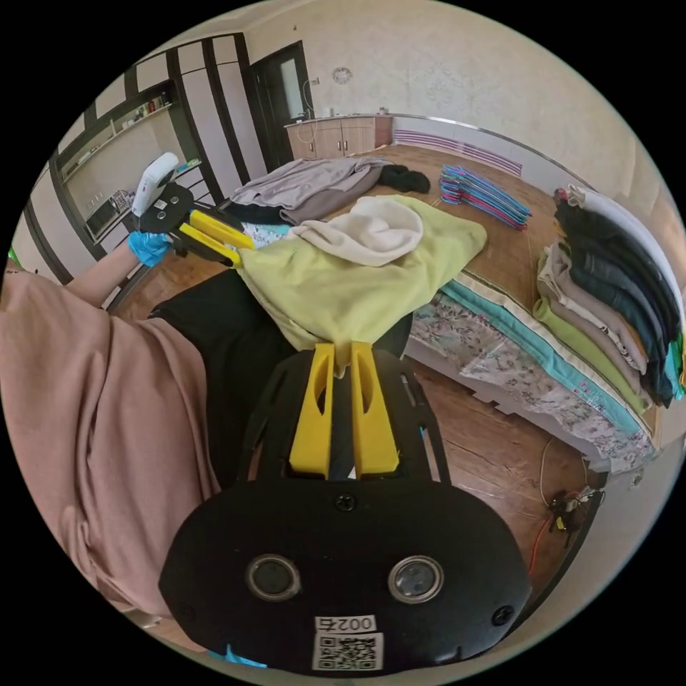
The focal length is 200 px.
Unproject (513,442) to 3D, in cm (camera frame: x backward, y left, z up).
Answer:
(-72.5, -84.3, -48.8)

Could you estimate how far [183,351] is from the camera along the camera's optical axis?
0.20 metres

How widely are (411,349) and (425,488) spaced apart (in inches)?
31.71

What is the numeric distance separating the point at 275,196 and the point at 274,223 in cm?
16.0

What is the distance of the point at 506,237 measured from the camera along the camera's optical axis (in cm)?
51.2

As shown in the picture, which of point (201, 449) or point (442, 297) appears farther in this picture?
point (442, 297)

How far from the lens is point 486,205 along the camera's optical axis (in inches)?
22.34

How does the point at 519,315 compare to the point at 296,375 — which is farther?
the point at 519,315

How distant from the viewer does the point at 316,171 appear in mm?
789

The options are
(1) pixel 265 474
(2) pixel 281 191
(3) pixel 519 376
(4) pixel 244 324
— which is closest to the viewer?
(1) pixel 265 474

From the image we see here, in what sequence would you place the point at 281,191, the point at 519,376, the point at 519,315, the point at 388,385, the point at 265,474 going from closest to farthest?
the point at 265,474 → the point at 388,385 → the point at 519,315 → the point at 519,376 → the point at 281,191

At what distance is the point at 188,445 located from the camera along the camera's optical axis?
0.416 feet

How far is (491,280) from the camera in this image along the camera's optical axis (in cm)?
40.6

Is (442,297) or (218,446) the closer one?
(218,446)

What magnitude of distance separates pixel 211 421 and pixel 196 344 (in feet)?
0.42

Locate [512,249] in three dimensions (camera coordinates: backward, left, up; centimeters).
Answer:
(-47.9, -55.2, 32.0)

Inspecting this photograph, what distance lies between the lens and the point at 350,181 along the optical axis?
649 mm

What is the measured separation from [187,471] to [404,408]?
0.570 ft

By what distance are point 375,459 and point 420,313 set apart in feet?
1.84

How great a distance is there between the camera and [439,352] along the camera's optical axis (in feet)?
2.13

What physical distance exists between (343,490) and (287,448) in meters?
0.03

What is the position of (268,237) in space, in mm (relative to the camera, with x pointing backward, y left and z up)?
(-690, 308, 427)

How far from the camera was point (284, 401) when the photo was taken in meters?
0.08
